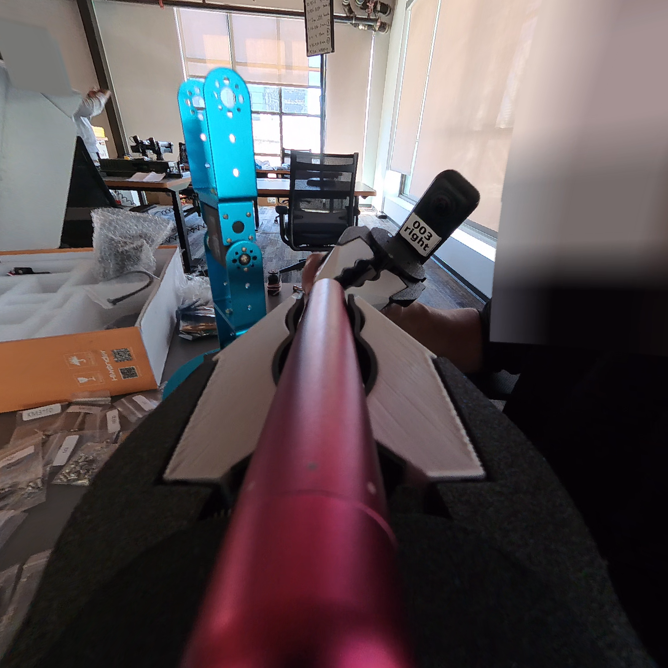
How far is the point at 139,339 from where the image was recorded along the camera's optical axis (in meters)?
0.332

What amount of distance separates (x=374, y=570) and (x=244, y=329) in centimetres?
20.2

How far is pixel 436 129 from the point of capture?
3.399 meters

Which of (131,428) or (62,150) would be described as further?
(62,150)

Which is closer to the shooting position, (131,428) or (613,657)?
(613,657)

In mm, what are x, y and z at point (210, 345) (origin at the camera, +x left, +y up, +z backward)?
(185, -17, -457)

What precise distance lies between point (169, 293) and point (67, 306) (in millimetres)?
123

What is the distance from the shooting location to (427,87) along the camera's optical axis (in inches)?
141.22

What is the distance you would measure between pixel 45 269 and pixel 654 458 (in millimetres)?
827

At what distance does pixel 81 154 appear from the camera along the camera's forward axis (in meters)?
1.583

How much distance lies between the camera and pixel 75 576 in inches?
1.93

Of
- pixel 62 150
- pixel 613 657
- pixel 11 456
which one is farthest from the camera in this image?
pixel 62 150

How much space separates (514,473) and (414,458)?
20 mm

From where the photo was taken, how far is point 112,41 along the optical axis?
14.806 feet

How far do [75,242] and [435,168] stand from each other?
3442mm

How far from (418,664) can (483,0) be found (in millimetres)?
3900

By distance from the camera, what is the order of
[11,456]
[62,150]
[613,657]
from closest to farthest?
[613,657] → [11,456] → [62,150]

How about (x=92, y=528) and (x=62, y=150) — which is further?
(x=62, y=150)

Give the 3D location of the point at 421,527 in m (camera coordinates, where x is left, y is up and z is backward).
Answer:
(-0.015, -0.032, -0.052)

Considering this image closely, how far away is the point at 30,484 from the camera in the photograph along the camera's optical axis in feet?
0.866

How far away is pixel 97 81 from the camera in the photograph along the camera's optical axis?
4.676 meters

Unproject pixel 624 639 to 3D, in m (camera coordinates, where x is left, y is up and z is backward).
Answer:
(-0.041, -0.043, -0.045)

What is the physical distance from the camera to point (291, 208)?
7.018 feet
